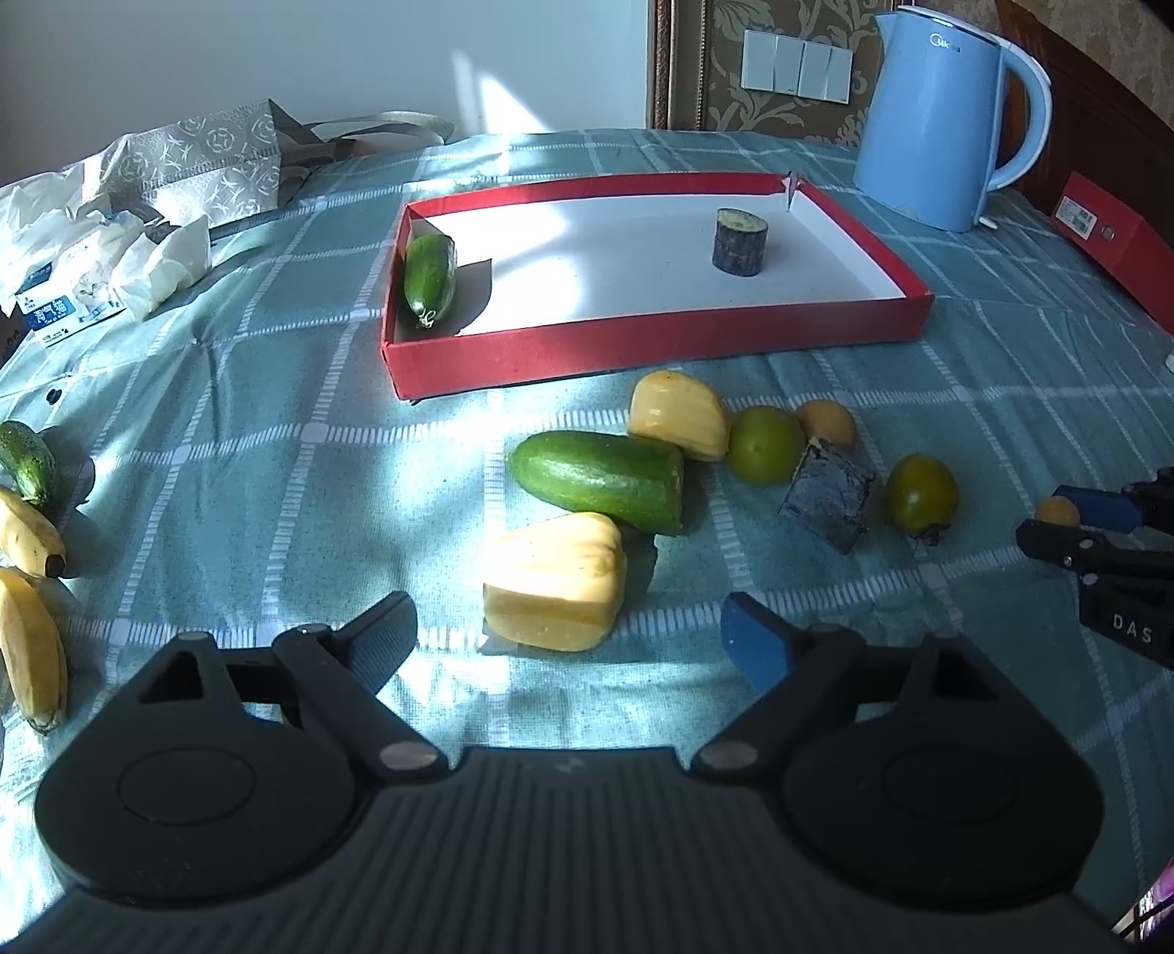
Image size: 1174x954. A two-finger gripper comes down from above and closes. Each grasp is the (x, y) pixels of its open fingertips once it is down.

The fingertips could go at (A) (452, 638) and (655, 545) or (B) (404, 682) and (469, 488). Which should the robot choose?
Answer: A

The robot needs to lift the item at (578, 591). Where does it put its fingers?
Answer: [[458, 595], [655, 580]]

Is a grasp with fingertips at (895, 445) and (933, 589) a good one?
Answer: Yes

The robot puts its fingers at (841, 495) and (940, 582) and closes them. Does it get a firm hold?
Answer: No

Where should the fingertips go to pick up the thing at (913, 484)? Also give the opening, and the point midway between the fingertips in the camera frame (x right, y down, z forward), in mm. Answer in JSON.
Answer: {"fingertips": [[864, 470], [959, 550]], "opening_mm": 58, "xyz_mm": [149, 19, 205]}

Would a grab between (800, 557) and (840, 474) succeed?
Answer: Yes

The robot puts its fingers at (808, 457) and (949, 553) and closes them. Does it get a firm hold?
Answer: No

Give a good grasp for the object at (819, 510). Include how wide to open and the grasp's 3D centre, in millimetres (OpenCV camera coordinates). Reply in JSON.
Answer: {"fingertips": [[749, 461], [894, 569]], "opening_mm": 77, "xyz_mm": [102, 19, 204]}

